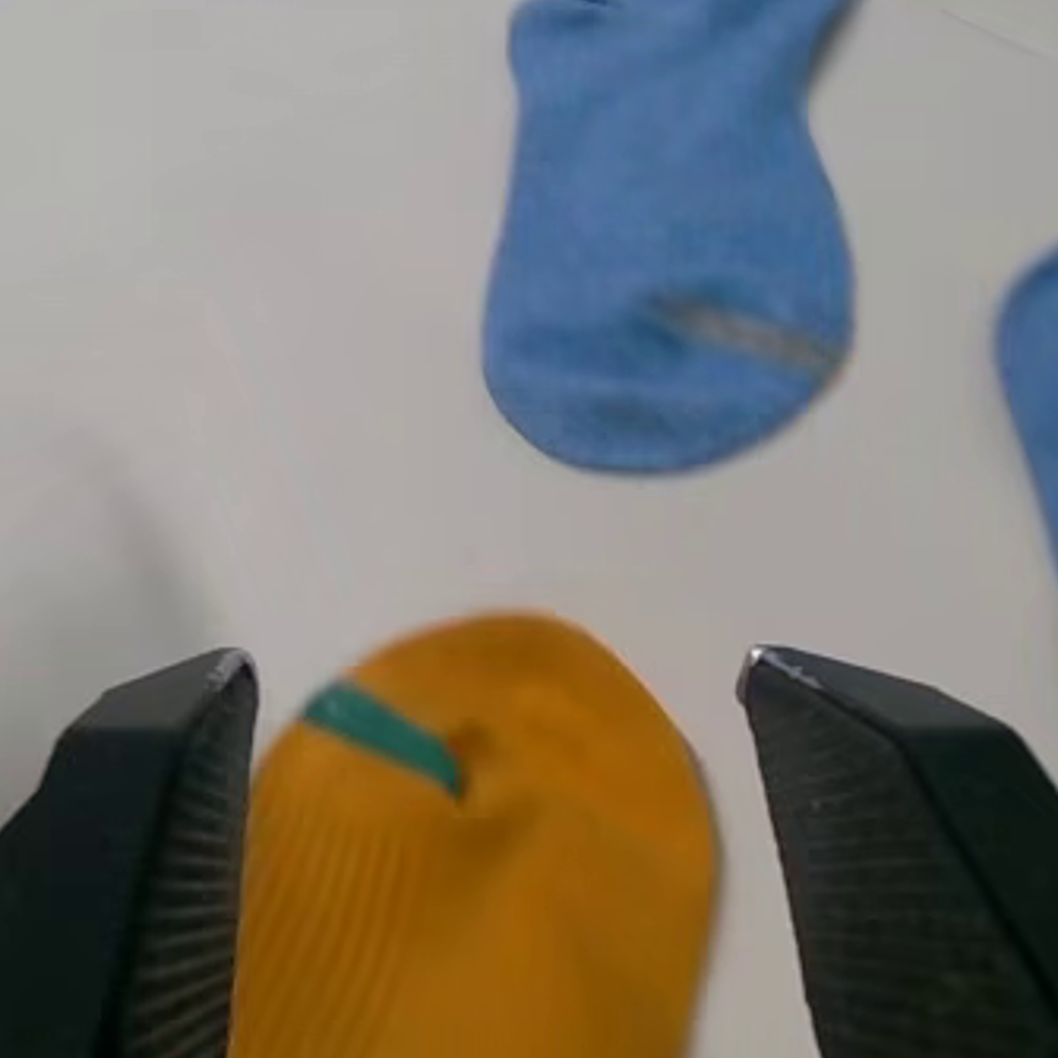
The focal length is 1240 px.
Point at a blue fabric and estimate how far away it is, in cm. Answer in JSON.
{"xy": [674, 282], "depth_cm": 27.1}
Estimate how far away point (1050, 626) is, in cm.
19.8
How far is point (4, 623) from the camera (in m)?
0.273
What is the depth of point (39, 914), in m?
0.062
